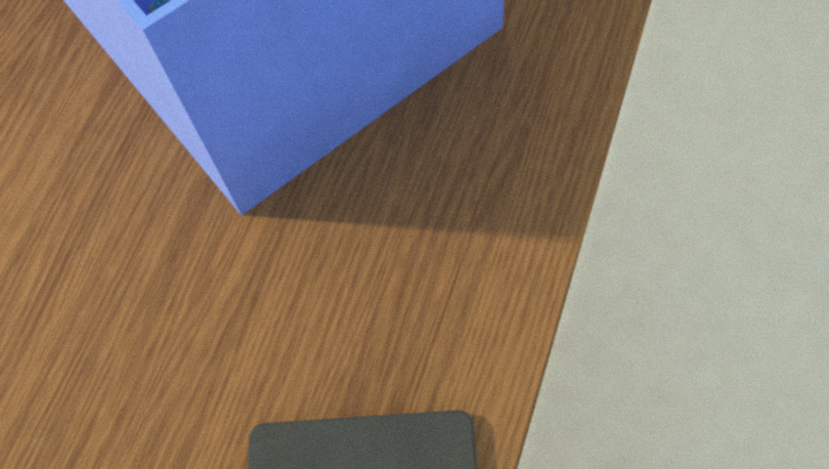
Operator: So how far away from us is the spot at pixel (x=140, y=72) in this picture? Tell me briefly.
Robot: Somewhere near 24.0 inches.
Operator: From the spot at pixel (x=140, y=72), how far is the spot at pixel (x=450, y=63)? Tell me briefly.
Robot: Roughly 9.4 inches.
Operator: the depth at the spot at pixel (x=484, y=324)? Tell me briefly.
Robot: Depth: 24.1 inches.
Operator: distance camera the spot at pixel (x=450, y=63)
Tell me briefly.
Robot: Roughly 27.7 inches from the viewpoint.
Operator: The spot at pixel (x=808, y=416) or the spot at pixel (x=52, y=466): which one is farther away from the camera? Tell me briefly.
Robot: The farther one is the spot at pixel (x=808, y=416).
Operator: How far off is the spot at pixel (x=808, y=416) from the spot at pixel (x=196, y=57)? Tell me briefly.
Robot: Close to 49.2 inches.
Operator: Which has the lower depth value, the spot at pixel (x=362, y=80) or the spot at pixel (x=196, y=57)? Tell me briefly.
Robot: The closer one is the spot at pixel (x=196, y=57).
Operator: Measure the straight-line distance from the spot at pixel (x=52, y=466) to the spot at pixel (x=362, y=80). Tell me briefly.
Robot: Straight line: 13.3 inches.
